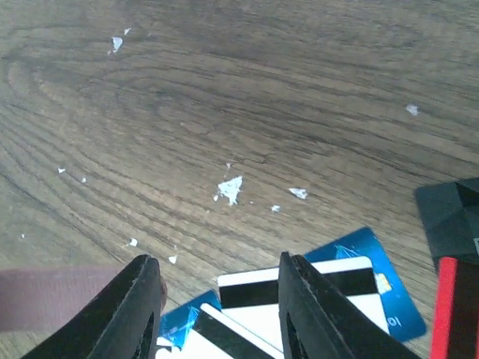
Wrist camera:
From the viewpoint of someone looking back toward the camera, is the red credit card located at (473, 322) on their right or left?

Left.

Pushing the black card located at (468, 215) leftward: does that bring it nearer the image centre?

Yes.

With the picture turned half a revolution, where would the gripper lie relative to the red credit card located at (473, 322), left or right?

Right.

